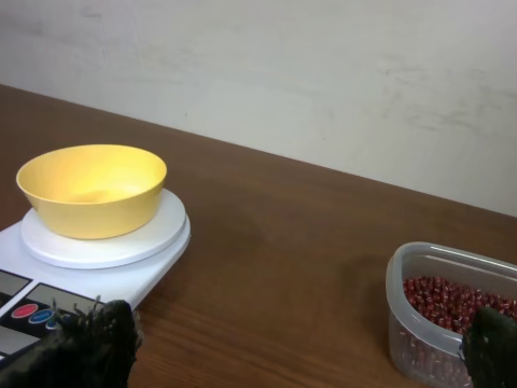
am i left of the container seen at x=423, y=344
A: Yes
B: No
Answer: A: Yes
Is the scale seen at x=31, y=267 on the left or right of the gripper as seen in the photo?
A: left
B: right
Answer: A: left
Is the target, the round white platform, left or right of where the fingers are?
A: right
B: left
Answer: B: left
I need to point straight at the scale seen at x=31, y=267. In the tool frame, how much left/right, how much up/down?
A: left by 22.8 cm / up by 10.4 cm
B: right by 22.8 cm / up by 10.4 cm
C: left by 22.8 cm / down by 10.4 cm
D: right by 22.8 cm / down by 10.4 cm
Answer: C: left by 22.8 cm / down by 10.4 cm
